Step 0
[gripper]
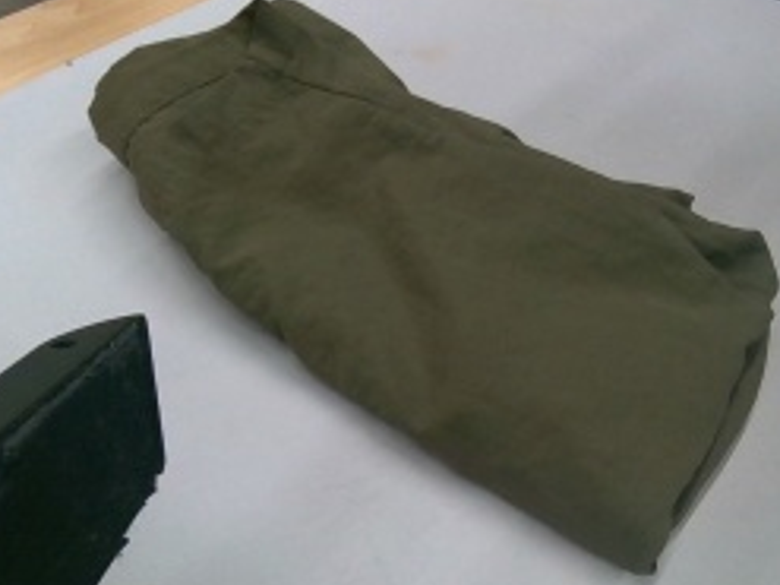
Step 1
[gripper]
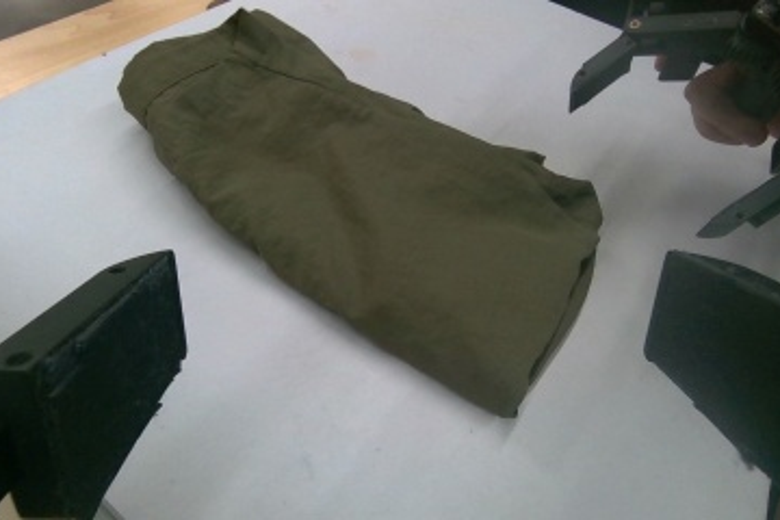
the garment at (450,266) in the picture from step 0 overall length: 29.9 cm
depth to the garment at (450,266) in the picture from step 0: 26.8 cm
